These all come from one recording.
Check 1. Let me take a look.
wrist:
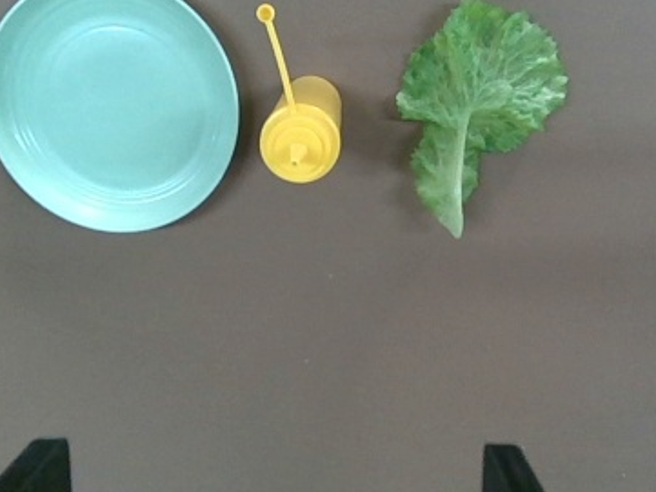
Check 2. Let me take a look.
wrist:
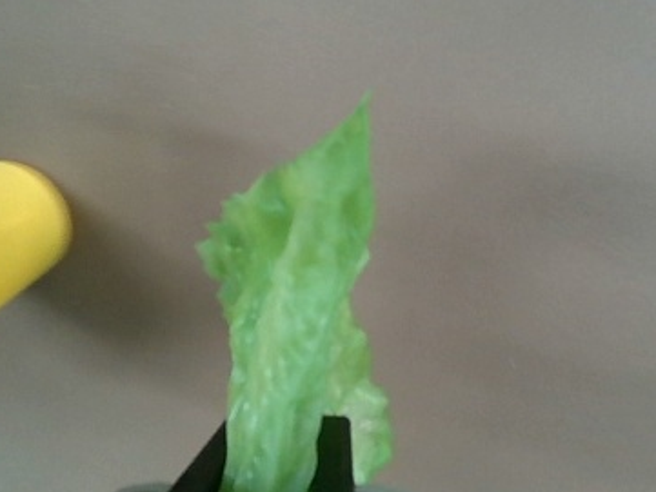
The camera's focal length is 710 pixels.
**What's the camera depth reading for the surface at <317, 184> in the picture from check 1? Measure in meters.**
About 0.567 m.

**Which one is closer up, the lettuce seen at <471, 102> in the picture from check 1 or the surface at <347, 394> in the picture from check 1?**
The lettuce seen at <471, 102> in the picture from check 1.

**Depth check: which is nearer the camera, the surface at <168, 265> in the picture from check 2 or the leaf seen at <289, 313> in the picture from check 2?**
The leaf seen at <289, 313> in the picture from check 2.

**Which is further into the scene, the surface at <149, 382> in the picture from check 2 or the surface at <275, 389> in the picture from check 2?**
The surface at <149, 382> in the picture from check 2.

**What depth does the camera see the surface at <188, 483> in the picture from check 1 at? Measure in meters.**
About 0.671 m.

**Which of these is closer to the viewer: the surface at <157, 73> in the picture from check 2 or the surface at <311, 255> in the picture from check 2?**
The surface at <311, 255> in the picture from check 2.

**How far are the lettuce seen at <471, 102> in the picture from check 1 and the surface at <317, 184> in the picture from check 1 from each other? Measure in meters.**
About 0.138 m.

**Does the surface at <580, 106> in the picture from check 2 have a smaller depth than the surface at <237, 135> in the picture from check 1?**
Yes.

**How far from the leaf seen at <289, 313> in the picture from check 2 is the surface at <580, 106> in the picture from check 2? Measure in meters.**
About 0.137 m.

